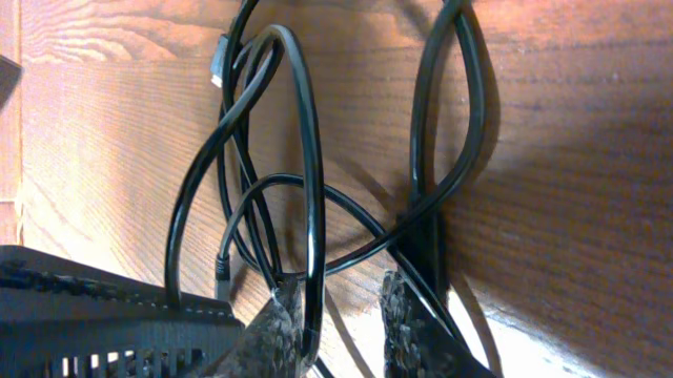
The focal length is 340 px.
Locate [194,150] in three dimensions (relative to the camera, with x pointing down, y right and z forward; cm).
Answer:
(-2.2, -8.5, 20.7)

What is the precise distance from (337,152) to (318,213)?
0.05 m

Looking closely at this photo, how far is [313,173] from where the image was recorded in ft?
0.29

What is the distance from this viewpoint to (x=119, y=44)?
0.926 feet

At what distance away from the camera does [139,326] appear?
0.313 ft

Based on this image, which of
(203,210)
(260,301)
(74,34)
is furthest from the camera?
(74,34)

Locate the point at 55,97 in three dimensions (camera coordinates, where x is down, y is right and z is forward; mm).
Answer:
(-116, -357, 433)

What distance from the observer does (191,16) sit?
203 mm

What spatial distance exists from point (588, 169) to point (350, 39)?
8.8cm

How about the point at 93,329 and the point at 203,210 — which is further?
the point at 203,210

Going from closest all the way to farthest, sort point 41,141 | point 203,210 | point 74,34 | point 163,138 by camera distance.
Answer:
point 203,210
point 163,138
point 74,34
point 41,141

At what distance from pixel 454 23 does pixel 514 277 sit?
7.5 cm

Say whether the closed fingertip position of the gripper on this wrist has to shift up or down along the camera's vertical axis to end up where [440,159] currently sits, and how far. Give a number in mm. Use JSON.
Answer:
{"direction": "up", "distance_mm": 44}

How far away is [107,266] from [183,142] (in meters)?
0.19

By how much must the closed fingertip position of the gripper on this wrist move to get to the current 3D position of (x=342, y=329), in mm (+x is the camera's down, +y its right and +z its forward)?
(22, 4, 41)

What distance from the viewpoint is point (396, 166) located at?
118 millimetres

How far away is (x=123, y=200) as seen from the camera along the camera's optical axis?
0.29m

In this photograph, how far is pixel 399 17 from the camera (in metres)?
0.12

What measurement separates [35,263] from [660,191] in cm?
16.7

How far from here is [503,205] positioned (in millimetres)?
96

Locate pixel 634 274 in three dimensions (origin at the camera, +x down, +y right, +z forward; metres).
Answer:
(0.020, 0.070, 0.078)

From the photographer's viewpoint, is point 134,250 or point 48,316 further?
point 134,250

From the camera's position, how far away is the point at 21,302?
85mm

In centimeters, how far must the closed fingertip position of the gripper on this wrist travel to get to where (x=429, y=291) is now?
3.2

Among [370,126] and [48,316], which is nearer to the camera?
[48,316]

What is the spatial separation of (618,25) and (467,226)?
0.199ft

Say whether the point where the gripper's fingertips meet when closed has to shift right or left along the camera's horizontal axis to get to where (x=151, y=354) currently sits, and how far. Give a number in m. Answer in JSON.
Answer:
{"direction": "left", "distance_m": 0.053}
